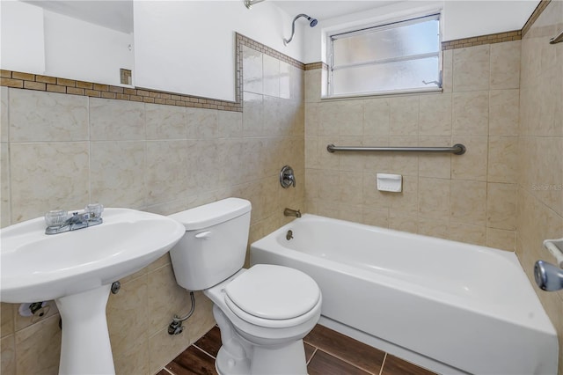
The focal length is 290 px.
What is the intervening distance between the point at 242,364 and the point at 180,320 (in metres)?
0.40

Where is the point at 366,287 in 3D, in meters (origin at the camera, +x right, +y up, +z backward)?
(0.47, -0.55, -1.60)

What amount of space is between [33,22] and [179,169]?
772 millimetres

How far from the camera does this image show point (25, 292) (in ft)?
2.24

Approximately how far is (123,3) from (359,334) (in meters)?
2.05

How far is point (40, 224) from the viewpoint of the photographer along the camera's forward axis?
39.9 inches

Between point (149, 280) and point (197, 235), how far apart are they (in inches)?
13.3

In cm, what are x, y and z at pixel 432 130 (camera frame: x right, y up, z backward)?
(108, 41, -208)

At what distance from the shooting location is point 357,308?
1.66 metres

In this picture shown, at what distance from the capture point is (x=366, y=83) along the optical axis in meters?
2.44

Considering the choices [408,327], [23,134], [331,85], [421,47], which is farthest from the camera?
[331,85]

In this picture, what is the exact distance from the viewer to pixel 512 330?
4.09 feet

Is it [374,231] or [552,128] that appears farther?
[374,231]

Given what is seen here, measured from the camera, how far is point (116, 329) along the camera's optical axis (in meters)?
1.30

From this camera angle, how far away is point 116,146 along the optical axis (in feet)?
4.12

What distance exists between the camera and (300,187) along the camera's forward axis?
263 centimetres

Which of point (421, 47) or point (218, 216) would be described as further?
point (421, 47)

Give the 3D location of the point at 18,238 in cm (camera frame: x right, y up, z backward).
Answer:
(-85, -17, -93)

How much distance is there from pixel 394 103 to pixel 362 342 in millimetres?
1660

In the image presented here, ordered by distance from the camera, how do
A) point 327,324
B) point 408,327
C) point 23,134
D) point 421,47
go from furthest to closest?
point 421,47
point 327,324
point 408,327
point 23,134

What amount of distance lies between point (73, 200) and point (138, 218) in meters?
0.25

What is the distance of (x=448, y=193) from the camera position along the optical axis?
208cm

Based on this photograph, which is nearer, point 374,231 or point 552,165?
point 552,165
